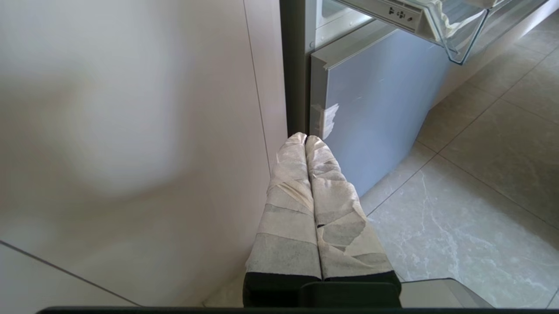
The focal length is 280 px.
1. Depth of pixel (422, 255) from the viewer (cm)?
Pixel (422, 255) sits about 107.7cm away.
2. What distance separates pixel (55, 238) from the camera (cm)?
Around 45.8cm.
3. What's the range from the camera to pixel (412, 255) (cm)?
It's about 108.0cm away.
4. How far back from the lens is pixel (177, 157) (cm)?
I'd say 52.1cm.
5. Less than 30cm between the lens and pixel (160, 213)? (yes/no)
No.
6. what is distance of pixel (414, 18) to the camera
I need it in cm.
Pixel (414, 18) sits about 42.5cm away.
